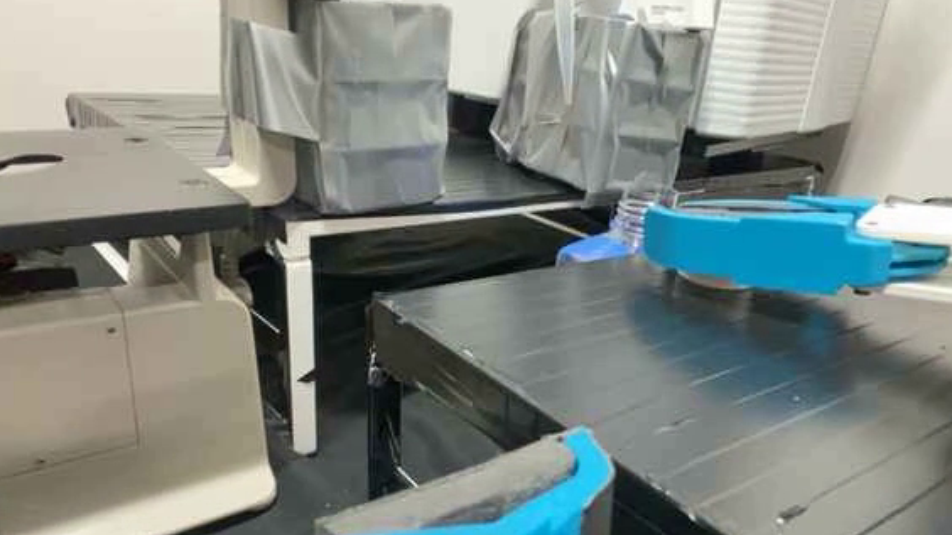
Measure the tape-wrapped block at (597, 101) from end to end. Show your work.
Real span ≈ 14.3 cm
Endpoints: (509, 80), (688, 123)
Apparent span = √((688 − 509)² + (123 − 80)²) = 184 px
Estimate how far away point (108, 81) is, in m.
0.868
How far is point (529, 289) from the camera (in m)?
0.337
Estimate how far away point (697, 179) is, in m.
0.611
